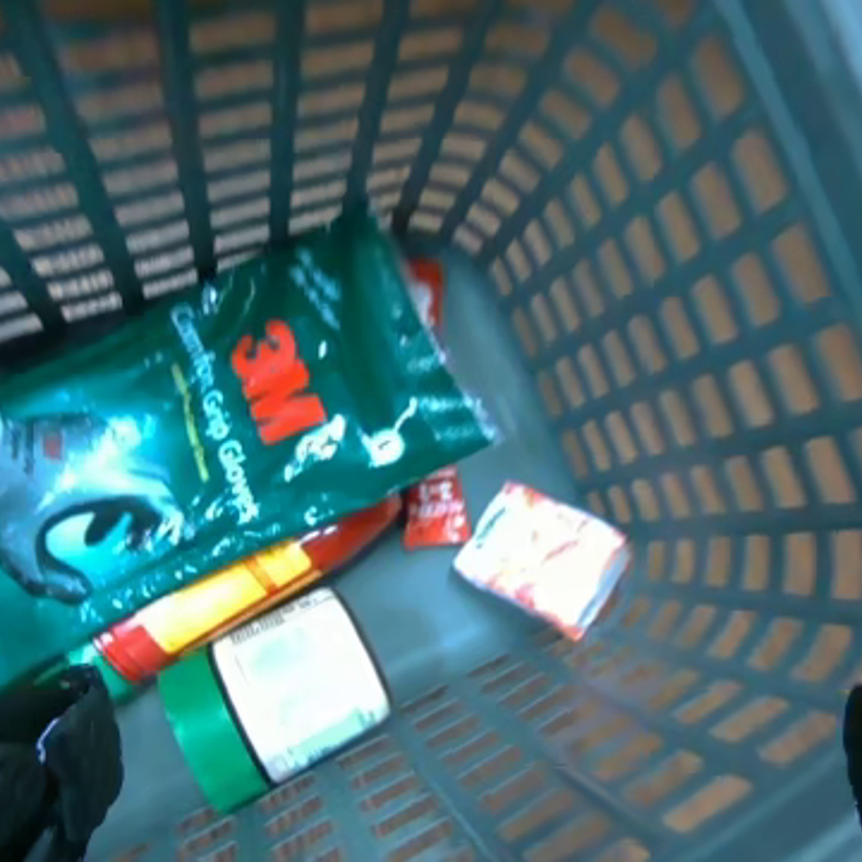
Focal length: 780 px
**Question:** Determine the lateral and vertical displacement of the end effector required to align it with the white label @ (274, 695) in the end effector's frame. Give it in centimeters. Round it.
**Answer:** Aligning the claw with the white label @ (274, 695) in the tool frame takes 9 cm left and 17 cm down.

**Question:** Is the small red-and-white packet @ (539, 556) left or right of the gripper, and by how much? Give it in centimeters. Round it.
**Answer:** Laterally, the small red-and-white packet @ (539, 556) lies away from the gripper tips by 2 cm right.

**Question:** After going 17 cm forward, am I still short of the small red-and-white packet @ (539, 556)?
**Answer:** yes

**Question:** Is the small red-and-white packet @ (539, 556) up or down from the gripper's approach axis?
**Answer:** In the tool frame, the vertical direction toward the small red-and-white packet @ (539, 556) is down.

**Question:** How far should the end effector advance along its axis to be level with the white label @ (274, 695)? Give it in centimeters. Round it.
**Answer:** The fingertips would draw level with the white label @ (274, 695) after a forward move of 17 cm.

